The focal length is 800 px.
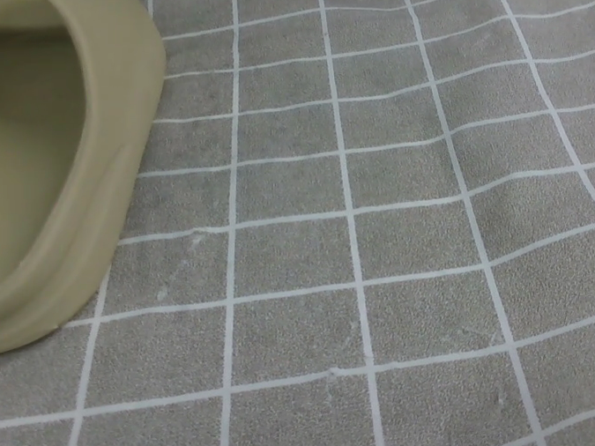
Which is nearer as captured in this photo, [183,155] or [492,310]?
[492,310]

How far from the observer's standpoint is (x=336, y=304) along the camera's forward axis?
29.5cm

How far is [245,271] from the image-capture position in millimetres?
315

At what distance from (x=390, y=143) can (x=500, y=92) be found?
6.1 cm

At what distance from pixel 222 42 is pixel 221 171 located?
0.110 meters

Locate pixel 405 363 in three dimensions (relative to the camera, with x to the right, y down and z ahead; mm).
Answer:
(37, 48, 272)

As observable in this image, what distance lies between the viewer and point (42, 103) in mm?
386

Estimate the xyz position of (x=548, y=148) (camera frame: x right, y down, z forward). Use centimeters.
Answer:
(10.9, -3.2, 33.9)

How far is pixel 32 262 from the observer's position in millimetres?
288

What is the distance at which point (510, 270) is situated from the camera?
0.295 metres

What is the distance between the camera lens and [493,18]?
420 millimetres

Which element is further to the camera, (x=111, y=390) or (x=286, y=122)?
(x=286, y=122)

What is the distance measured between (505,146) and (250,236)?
0.118 m

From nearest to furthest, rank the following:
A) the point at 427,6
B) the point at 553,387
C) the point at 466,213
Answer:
the point at 553,387
the point at 466,213
the point at 427,6

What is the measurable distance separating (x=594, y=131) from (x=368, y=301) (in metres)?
0.134

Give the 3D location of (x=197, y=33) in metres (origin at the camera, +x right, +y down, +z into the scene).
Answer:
(-0.056, -0.106, 0.451)

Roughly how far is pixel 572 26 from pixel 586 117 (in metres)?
0.076

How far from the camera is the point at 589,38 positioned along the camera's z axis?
1.291 feet

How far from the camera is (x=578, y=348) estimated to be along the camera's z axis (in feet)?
0.871

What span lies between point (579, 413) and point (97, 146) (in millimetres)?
205

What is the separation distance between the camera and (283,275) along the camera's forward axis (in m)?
0.310

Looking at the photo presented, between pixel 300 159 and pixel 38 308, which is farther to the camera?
pixel 300 159

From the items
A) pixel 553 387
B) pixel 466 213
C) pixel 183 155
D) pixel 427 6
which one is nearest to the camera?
pixel 553 387
